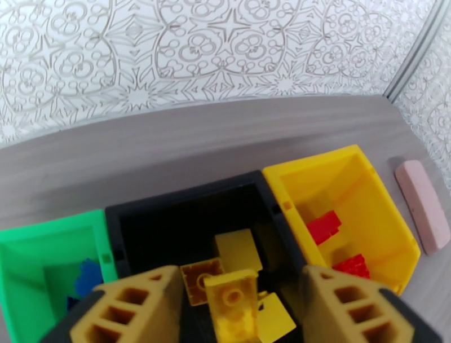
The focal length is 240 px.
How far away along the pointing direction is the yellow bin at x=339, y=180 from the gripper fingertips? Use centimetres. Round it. ~15cm
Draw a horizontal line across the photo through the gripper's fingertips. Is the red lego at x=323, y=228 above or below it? above
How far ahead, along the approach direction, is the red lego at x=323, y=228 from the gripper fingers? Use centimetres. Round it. ~10cm
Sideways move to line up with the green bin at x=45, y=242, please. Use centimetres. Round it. left by 15cm
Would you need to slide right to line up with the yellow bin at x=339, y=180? yes
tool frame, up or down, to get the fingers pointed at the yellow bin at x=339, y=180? down
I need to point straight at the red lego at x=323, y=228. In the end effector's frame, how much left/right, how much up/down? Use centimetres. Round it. right by 8cm and down by 7cm
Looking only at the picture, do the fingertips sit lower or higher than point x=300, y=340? higher
